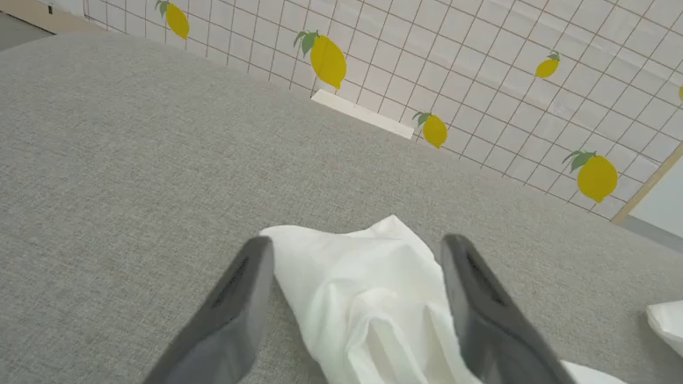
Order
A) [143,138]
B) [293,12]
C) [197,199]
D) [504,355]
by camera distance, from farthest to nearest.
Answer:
[293,12], [143,138], [197,199], [504,355]

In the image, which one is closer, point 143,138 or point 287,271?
point 287,271

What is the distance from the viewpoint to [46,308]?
17.4 cm

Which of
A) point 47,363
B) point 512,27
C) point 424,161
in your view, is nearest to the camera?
point 47,363

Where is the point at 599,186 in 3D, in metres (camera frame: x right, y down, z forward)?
(0.523, -0.011, 0.869)

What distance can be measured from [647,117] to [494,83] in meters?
0.278

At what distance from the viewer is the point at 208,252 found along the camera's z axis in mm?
220

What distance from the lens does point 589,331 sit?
0.826 ft

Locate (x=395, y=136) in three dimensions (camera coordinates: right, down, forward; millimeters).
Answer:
(50, -51, 402)

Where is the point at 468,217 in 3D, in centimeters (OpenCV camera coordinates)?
(9.2, 1.8, 31.3)

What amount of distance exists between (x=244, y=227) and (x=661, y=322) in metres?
0.252

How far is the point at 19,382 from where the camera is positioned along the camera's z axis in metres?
0.150

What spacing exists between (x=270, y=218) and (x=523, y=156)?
0.757 meters

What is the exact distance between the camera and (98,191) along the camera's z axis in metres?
0.234

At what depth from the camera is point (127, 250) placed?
208 mm

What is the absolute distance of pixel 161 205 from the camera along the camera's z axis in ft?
0.778

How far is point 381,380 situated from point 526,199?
0.838 feet

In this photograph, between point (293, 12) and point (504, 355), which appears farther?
point (293, 12)

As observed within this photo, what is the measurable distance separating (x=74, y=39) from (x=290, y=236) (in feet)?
1.004

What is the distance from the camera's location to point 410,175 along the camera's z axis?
340mm

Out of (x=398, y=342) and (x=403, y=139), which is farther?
(x=403, y=139)

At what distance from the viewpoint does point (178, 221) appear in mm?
231

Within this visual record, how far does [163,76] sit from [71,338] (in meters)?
0.248
